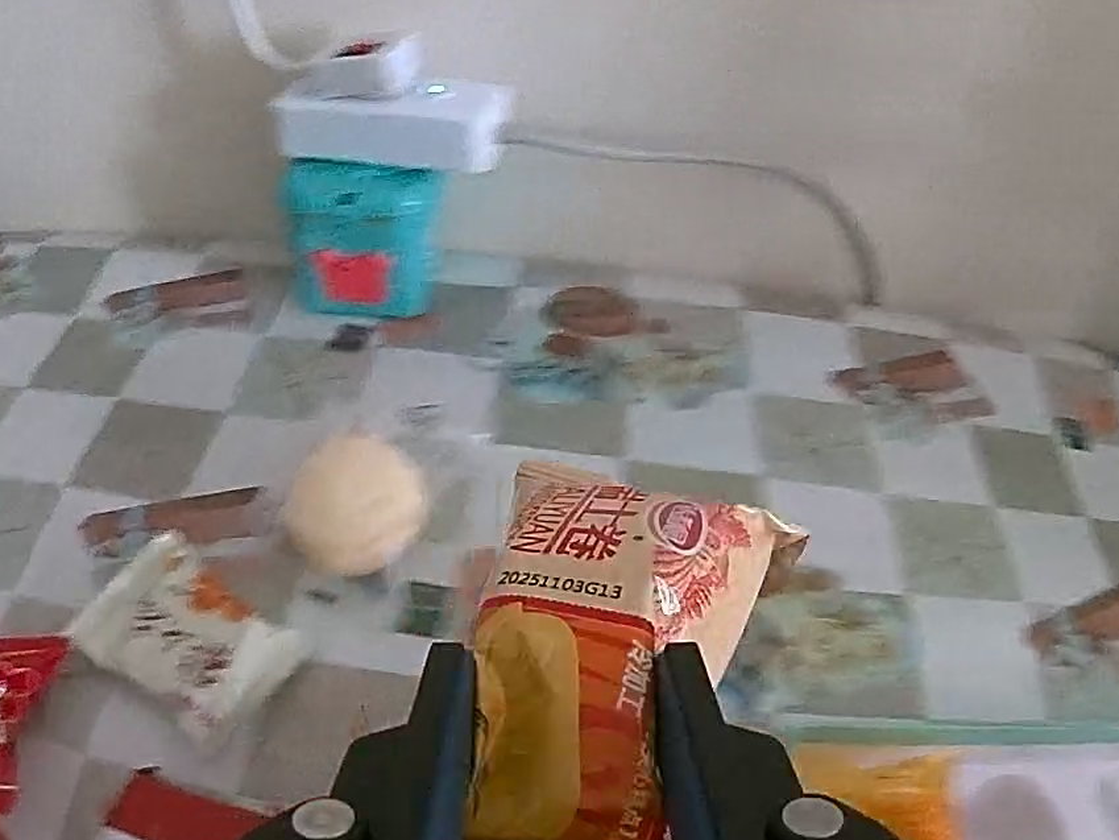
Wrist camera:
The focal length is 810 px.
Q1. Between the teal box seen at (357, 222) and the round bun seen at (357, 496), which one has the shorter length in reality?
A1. round bun

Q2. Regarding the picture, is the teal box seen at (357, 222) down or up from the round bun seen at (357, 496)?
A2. up

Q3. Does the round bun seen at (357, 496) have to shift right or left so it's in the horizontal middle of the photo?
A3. right

